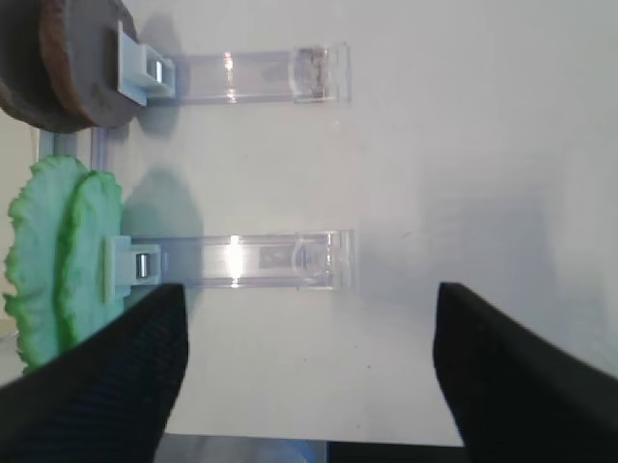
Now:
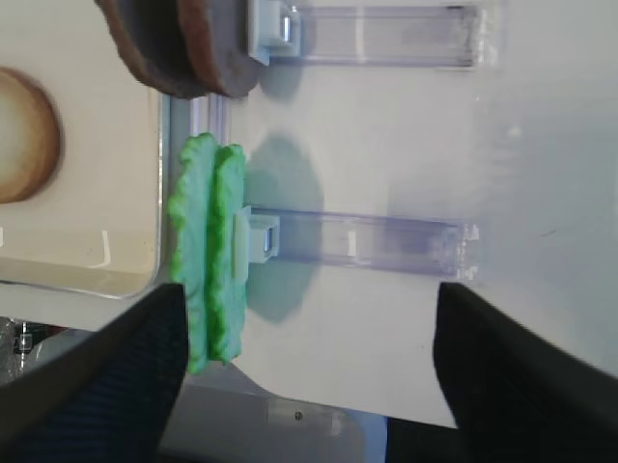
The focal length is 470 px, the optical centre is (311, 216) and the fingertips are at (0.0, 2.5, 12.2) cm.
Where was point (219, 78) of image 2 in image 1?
[80, 105]
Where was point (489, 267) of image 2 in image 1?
[361, 273]
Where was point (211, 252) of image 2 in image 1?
[61, 258]
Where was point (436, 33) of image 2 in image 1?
[292, 72]
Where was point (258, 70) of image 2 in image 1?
[133, 108]
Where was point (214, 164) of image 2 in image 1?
[76, 183]
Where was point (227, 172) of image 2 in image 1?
[89, 191]
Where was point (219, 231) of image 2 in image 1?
[70, 237]
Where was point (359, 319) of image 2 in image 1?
[242, 340]
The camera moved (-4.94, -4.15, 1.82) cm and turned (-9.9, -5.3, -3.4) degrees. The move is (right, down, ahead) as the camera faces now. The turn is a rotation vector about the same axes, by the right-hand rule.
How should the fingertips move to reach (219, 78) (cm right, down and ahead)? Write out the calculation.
In image 1: (80, 105)
Lens distortion: small
Without the rotation = (80, 105) rotated by (9.9, 5.3, 3.4) degrees = (129, 8)
Disparity in x = 129 − 219 = -90 px
Pixels from centre = 129 − 311 = -182 px
Depth = (focal length × move right − pixels from centre × move ahead) ÷ disparity = (470 × (-4.94) − (-182) × 1.82) ÷ (-90) = (-2321.8 − (-331.24)) ÷ (-90) = -1990.56 ÷ (-90) = 22.1 cm
Right of the camera = (x − centre x) × depth ÷ focal length = (219 − 311) × 22.1 ÷ 470 = -4.3 cm
Down from the camera = (y − centre y) × depth ÷ focal length = (78 − 216) × 22.1 ÷ 470 = -6.5 cm
From the fingertips = (right, down, depth) − fingertips = (-4.3, -6.5, 22.1) − (0.0, 2.5, 12.2) = (-4.3, -9.0, 9.9) cm
Is that point where the fingertips would close? no
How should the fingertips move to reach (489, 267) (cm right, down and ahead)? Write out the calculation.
In image 1: (361, 273)
Lens distortion: small
Without the rotation = (361, 273) rotated by (9.9, 5.3, 3.4) degrees = (404, 196)
Disparity in x = 404 − 489 = -85 px
Pixels from centre = 404 − 311 = 93 px
Depth = (focal length × move right − pixels from centre × move ahead) ÷ disparity = (470 × (-4.94) − 93 × 1.82) ÷ (-85) = (-2321.8 − 169.26) ÷ (-85) = -2491.06 ÷ (-85) = 29.3 cm
Right of the camera = (x − centre x) × depth ÷ focal length = (489 − 311) × 29.3 ÷ 470 = 11.1 cm
Down from the camera = (y − centre y) × depth ÷ focal length = (267 − 216) × 29.3 ÷ 470 = 3.2 cm
From the fingertips = (right, down, depth) − fingertips = (11.1, 3.2, 29.3) − (0.0, 2.5, 12.2) = (11.1, 0.7, 17.1) cm
Is that point where the fingertips would close? no
